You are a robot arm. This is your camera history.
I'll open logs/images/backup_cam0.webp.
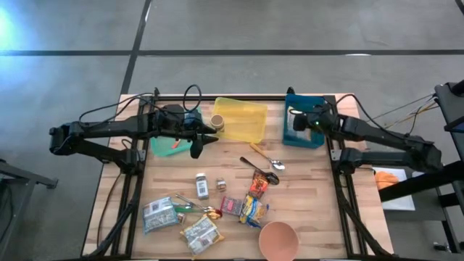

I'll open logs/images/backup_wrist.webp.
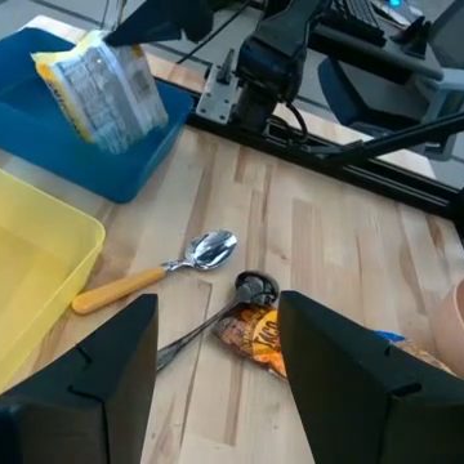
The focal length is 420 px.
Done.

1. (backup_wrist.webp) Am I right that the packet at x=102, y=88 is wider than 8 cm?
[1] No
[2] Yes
2
